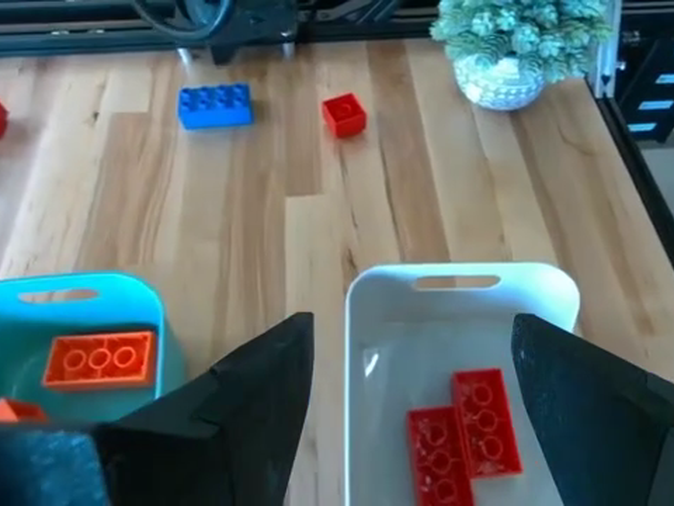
Prompt: Not the pixel distance, the real one: how far is the spot at pixel x=551, y=182 from the spot at pixel x=457, y=316? In centimeters, please. Use a full sentence.
Response: As the crow flies, the spot at pixel x=551, y=182 to the spot at pixel x=457, y=316 is 16.4 cm.

Prompt: What's the camera depth reading for the spot at pixel x=447, y=456? In centimeters, please. Use a full sentence.
Response: The distance between the lens and the spot at pixel x=447, y=456 is 27.0 cm.

Prompt: Between the spot at pixel x=670, y=388 and the spot at pixel x=49, y=284, how far is it? In centimeters, please. Use a full sentence.
Response: The vector from the spot at pixel x=49, y=284 to the spot at pixel x=670, y=388 has a length of 30.8 cm.

Prompt: how far is the spot at pixel x=626, y=37 from the spot at pixel x=427, y=124 in real life
In centimeters, please. Use a full sentence.
Response: The vector from the spot at pixel x=427, y=124 to the spot at pixel x=626, y=37 has a length of 29.2 cm.

